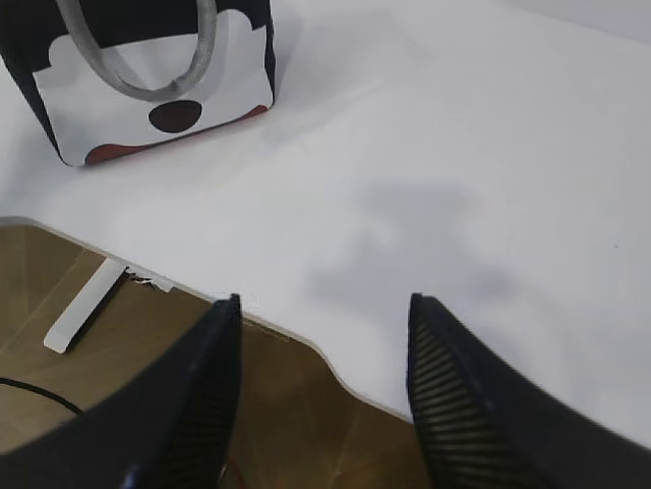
Question: Distance from camera: which is greater, pixel [2, 323] or pixel [477, 435]?
Answer: pixel [2, 323]

Question: Could you estimate how far pixel [234, 255] is from the camera?
Answer: roughly 481 millimetres

Question: Find the depth of pixel [115, 220].
Answer: roughly 498 millimetres

Question: Guess how far pixel [259, 341] is from the lens.
Answer: roughly 1278 millimetres

Question: Say the depth of pixel [385, 153].
Answer: roughly 557 millimetres

Question: Need depth of pixel [121, 181] from the camera.
Answer: roughly 523 millimetres

Question: How much is the distance from pixel [115, 220] to pixel [2, 323]?
Answer: roughly 994 millimetres

